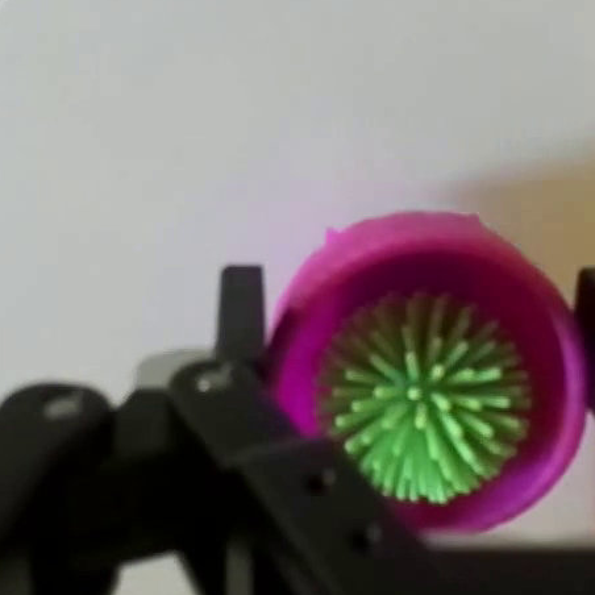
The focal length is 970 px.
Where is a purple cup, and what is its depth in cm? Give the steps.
Position in the image: (411, 246)
Edges: (309, 255), (562, 471)
Size in the image = √((562 − 309)² + (471 − 255)²) = 333 px
Physical size ≈ 5.7 cm
Distance from the camera = focal length × physical size / size in the image = 970 × 5.7 / 333 = 16.6 cm
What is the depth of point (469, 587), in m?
0.081
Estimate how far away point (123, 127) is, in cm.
19.4
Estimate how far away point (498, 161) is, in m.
0.194
